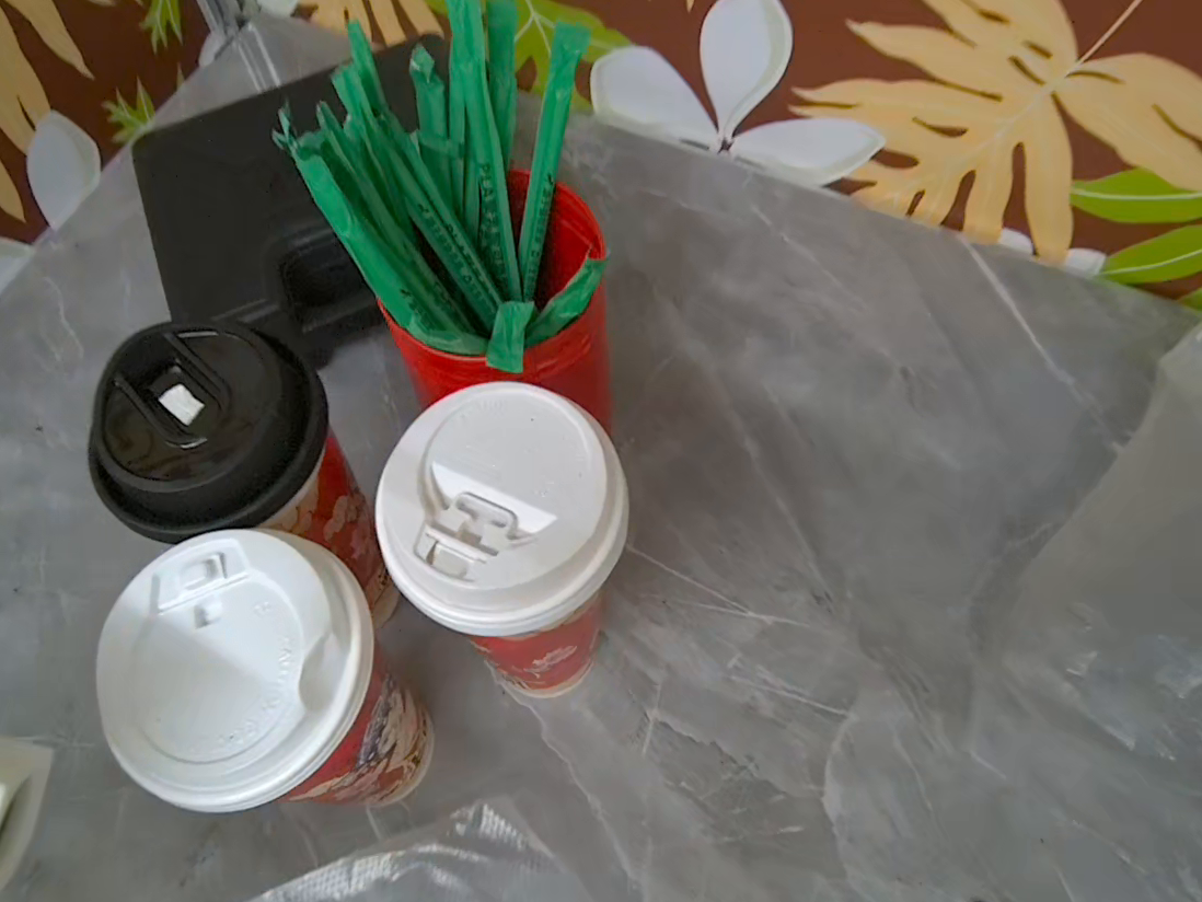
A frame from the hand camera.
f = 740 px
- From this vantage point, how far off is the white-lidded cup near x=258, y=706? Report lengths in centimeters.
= 22.8
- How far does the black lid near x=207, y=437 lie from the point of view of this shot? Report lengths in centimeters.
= 26.4
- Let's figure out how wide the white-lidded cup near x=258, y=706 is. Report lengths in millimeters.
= 89
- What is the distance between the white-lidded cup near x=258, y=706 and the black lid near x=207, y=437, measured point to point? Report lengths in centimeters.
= 9.6
